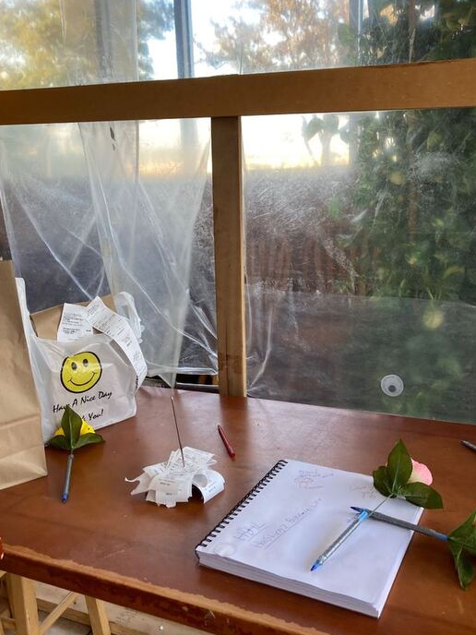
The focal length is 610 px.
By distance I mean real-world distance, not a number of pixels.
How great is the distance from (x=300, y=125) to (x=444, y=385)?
643 mm

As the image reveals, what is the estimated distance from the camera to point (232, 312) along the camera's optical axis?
1411 millimetres

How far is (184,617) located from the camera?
29.7 inches

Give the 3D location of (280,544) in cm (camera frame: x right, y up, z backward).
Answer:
(6, -30, -82)

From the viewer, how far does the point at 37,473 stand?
108cm

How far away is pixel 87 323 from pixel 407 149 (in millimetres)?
767

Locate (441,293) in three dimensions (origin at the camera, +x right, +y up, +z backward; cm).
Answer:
(43, 5, -129)

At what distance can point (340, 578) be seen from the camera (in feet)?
2.45

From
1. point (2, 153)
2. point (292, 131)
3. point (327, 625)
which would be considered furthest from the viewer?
point (2, 153)

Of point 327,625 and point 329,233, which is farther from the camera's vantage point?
point 329,233

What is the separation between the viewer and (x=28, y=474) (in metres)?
1.07

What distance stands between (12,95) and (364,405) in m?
1.12

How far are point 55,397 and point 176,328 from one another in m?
0.40

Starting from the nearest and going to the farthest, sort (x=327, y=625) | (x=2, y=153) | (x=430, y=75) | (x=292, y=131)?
(x=327, y=625)
(x=430, y=75)
(x=292, y=131)
(x=2, y=153)

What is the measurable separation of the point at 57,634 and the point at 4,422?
0.99m

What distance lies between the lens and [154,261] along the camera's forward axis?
1526 mm

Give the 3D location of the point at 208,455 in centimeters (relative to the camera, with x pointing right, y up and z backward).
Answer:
(-5, -25, -111)

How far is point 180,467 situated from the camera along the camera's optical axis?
3.42 feet

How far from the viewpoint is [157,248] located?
1.51 metres

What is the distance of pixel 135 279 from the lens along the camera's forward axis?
1.55 meters

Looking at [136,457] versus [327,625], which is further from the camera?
[136,457]

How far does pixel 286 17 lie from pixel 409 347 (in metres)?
0.75
